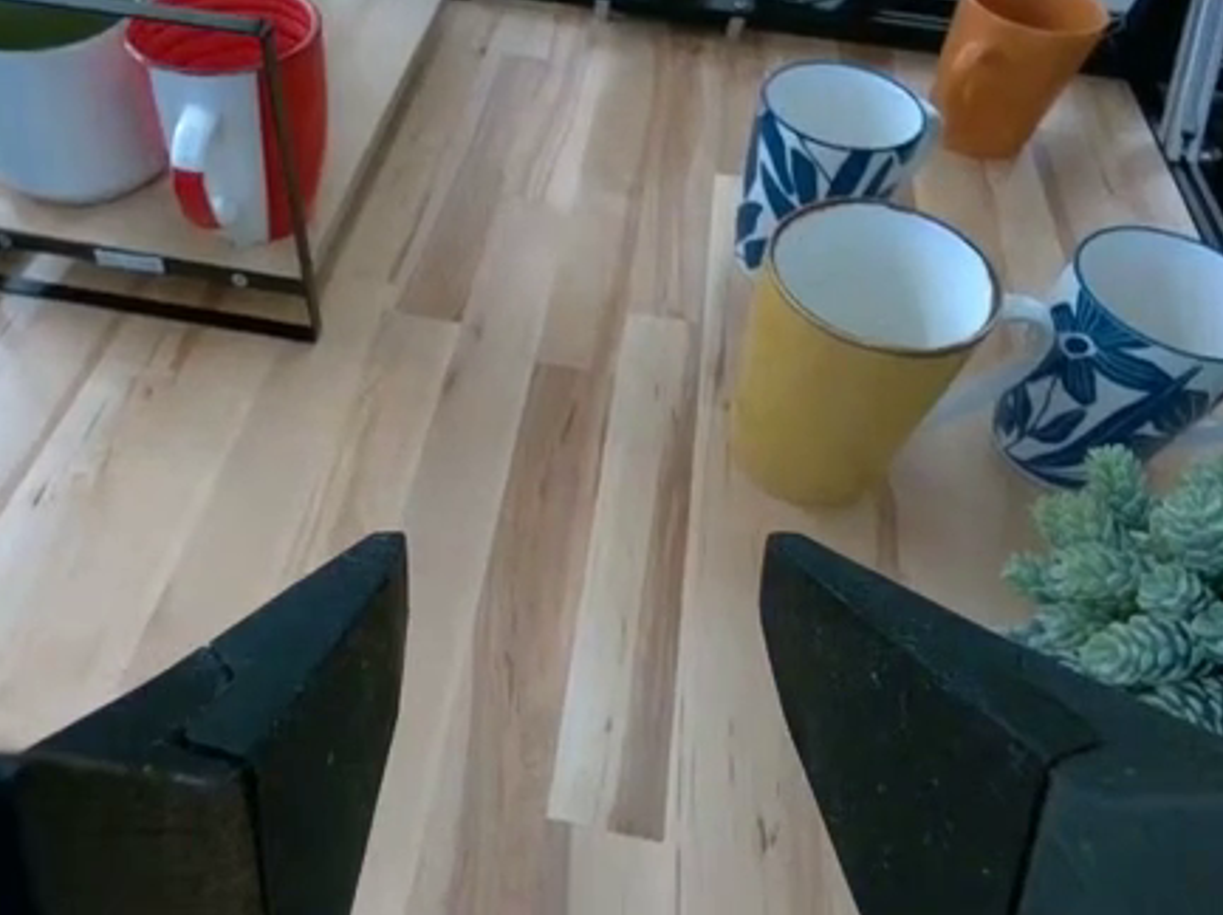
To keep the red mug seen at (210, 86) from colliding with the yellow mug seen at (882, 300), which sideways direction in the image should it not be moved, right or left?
right
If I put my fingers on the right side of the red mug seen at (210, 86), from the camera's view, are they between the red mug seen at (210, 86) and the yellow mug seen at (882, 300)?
yes
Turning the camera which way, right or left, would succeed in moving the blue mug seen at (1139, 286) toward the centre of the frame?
right
